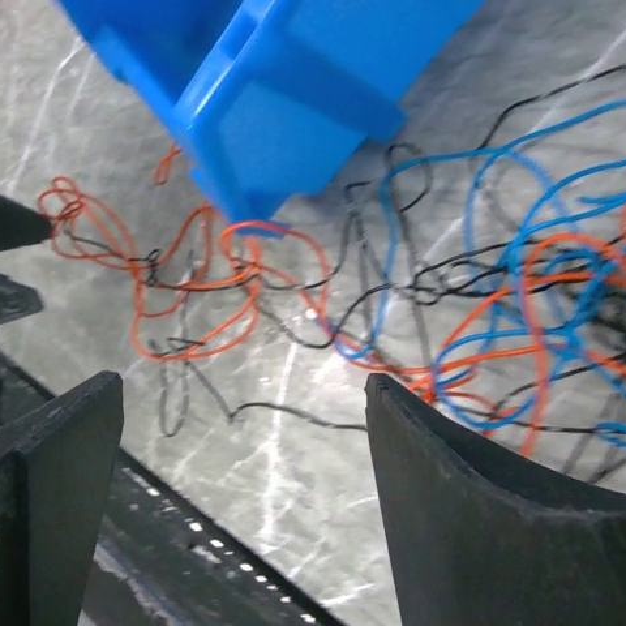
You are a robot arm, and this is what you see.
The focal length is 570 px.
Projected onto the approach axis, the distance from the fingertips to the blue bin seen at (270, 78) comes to 8.2 cm.
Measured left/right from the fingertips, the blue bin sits 0.8 cm to the right.
